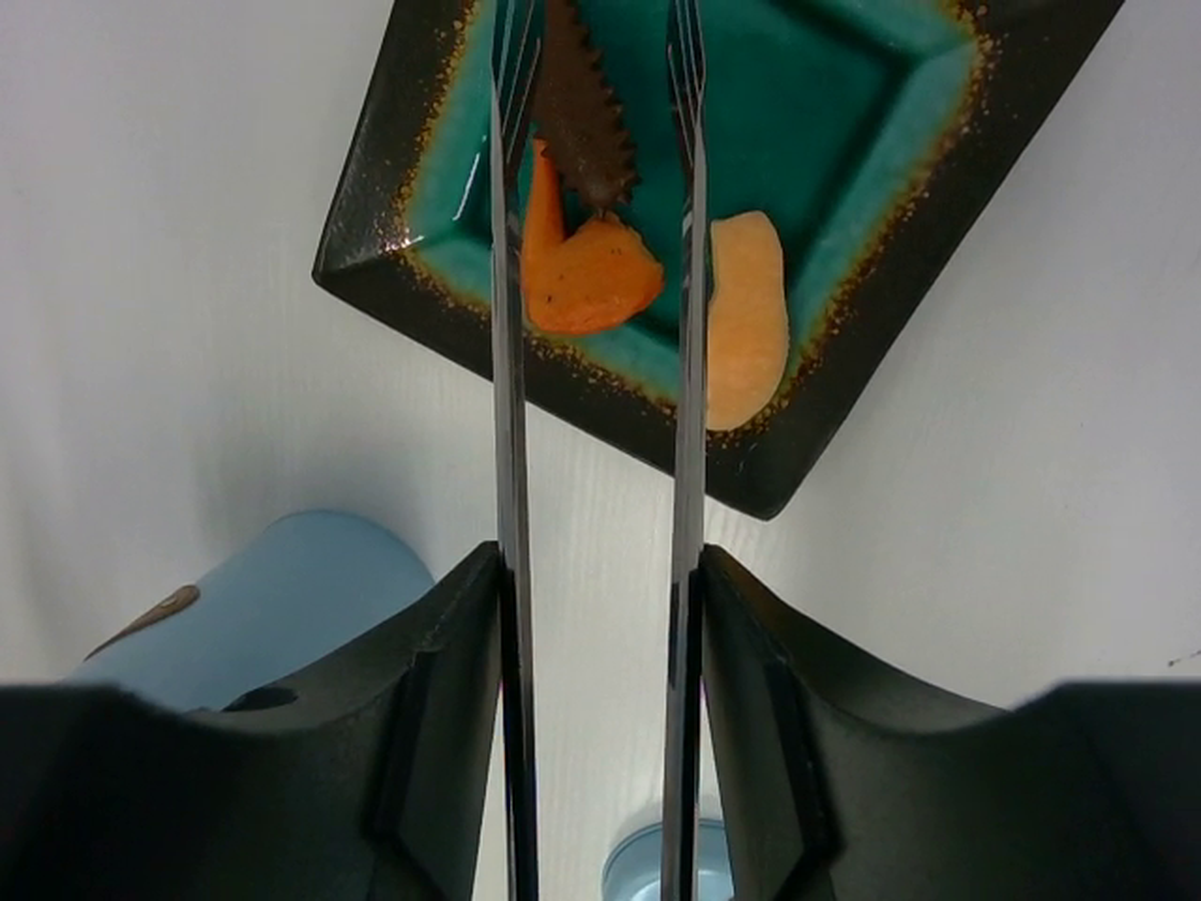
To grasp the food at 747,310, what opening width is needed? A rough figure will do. 3 cm.
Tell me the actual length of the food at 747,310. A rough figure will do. 7 cm.
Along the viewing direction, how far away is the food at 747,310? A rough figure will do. 26 cm.
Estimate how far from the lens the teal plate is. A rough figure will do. 25 cm.
